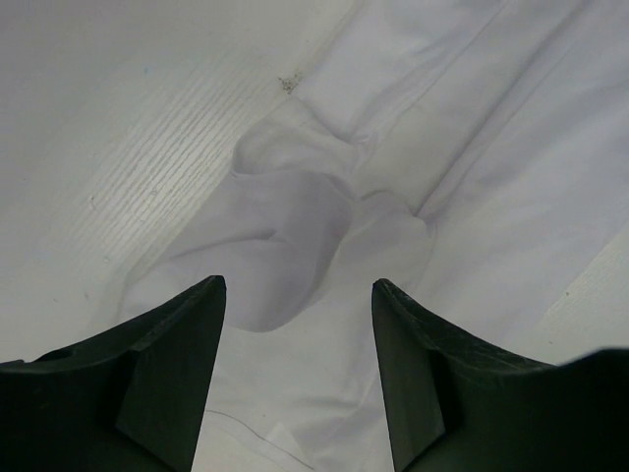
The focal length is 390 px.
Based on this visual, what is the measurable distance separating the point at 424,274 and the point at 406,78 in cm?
13.0

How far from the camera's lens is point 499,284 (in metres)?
0.274

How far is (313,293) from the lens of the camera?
0.871ft

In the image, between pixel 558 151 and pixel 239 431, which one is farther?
pixel 239 431

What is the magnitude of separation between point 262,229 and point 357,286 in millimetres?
76

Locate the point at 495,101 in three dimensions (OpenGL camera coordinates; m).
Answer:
(0.120, 0.091, -0.245)

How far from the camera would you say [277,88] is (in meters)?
0.236

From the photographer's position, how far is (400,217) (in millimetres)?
256

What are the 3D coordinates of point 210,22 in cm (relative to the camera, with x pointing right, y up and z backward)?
(-5.9, 13.1, -22.6)

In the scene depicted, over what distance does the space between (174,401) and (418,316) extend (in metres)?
0.066

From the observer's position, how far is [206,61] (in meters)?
0.230

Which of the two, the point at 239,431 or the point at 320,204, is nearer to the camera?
the point at 320,204

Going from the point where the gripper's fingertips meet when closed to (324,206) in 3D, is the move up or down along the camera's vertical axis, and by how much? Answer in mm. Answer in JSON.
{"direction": "up", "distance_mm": 40}

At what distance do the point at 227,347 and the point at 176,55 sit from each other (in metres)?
0.192

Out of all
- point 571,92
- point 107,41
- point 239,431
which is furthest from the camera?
point 239,431

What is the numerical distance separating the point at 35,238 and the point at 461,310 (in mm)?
293

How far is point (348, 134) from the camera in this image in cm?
24.4

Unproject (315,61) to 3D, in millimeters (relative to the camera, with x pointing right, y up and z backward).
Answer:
(3, 111, -234)

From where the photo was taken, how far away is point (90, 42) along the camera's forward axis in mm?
224

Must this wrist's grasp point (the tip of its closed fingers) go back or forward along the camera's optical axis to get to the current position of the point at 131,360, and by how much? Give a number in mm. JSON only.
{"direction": "back", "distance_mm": 75}

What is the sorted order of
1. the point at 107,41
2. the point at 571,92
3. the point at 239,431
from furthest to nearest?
the point at 239,431 > the point at 571,92 > the point at 107,41

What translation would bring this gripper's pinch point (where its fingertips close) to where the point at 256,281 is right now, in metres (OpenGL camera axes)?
(-0.031, -0.010, -0.112)

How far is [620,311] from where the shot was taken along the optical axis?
0.288 metres

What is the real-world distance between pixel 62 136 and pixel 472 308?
296 millimetres

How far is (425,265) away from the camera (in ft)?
0.871

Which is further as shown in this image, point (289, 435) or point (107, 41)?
point (289, 435)

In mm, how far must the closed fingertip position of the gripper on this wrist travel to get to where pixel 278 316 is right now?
125
